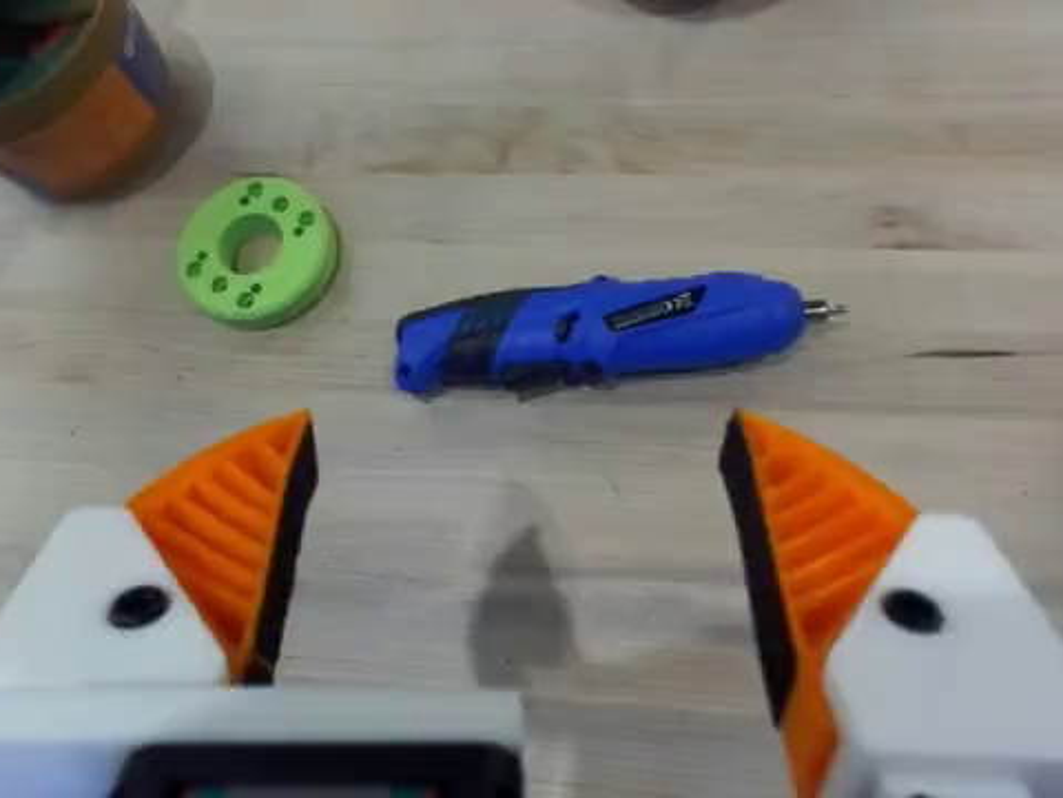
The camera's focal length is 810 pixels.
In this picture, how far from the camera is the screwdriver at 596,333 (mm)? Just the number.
391

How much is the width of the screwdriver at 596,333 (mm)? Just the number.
51

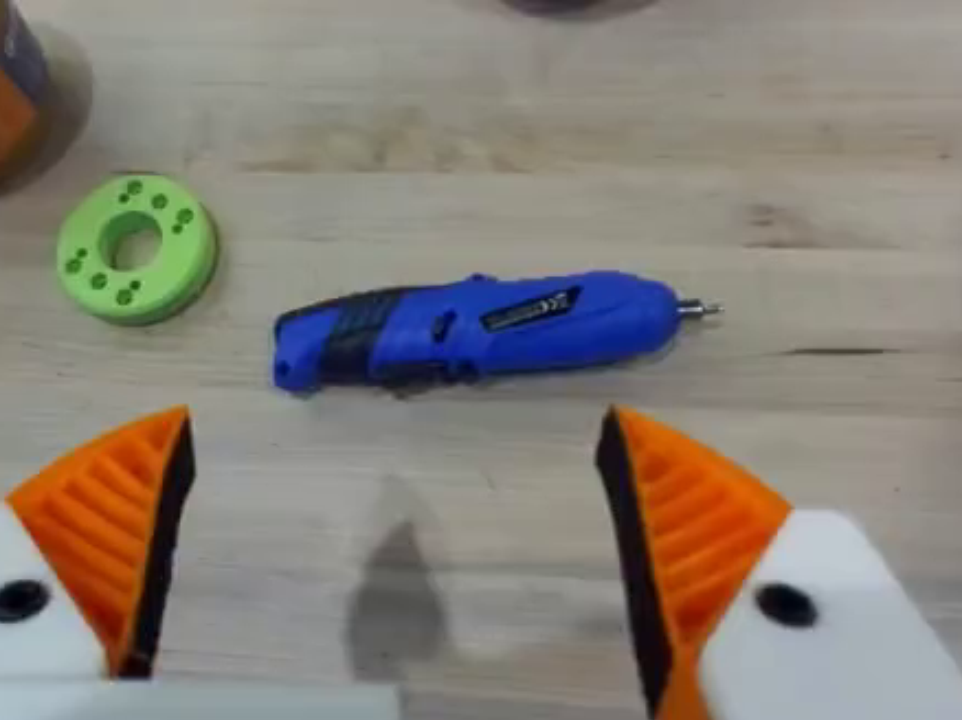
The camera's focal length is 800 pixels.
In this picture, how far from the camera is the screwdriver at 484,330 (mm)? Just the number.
390

